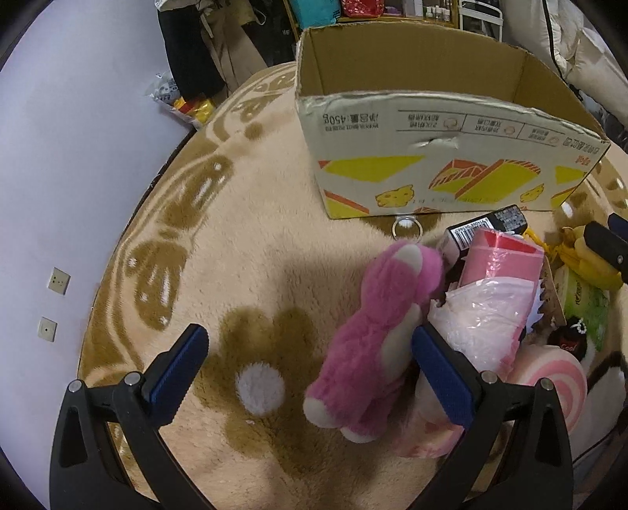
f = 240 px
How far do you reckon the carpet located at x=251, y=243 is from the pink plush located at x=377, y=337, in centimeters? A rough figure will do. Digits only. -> 13
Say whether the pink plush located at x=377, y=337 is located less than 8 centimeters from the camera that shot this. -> no
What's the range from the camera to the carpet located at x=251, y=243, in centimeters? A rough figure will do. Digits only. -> 20
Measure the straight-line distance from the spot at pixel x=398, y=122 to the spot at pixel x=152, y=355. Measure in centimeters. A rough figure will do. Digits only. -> 26
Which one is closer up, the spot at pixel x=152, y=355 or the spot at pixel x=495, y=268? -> spot at pixel x=495, y=268
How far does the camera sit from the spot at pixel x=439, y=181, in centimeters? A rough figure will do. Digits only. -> 14
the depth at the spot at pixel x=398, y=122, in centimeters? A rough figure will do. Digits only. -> 10
